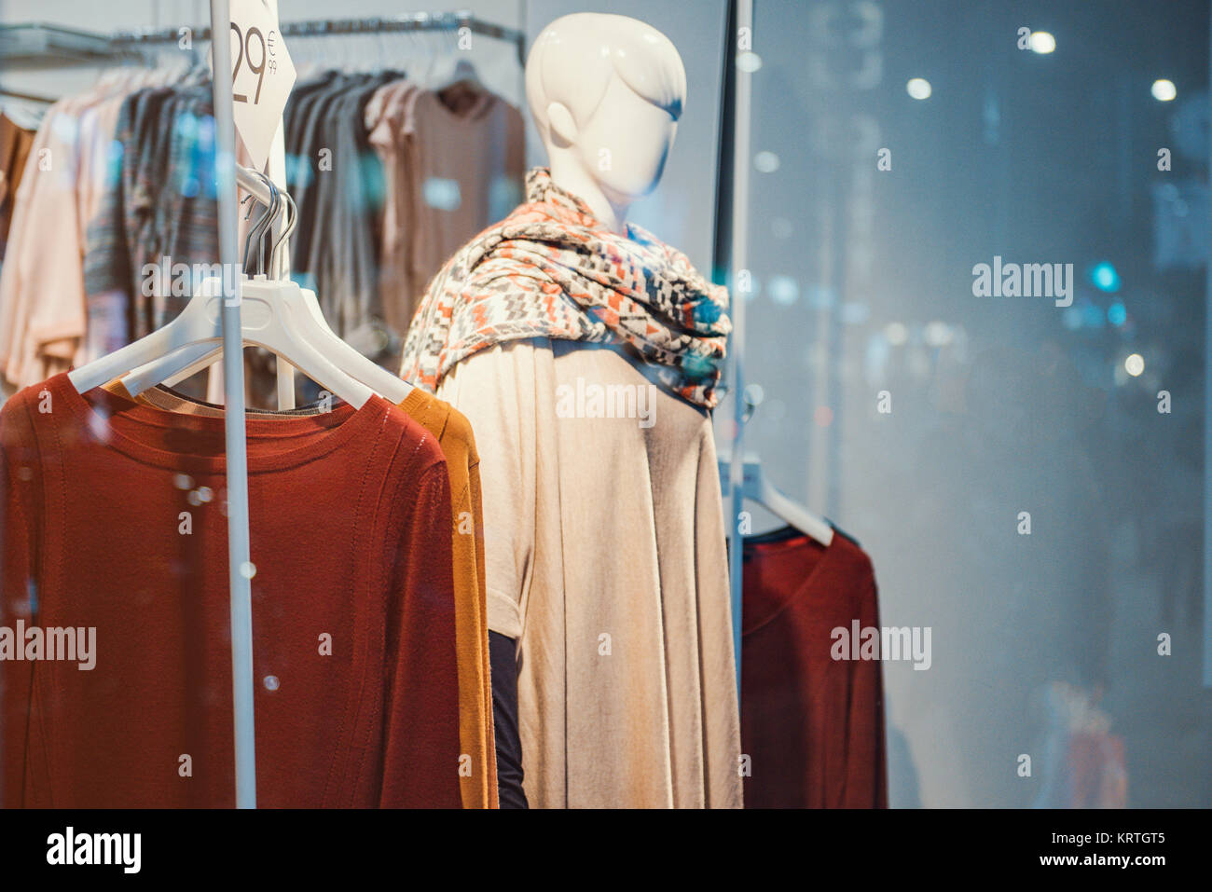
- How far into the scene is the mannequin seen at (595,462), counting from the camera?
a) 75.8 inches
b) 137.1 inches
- a
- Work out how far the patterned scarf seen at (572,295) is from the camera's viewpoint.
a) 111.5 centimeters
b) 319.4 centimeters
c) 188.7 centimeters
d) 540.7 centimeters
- c
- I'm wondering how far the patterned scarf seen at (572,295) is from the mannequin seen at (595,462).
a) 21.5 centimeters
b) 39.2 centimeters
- a
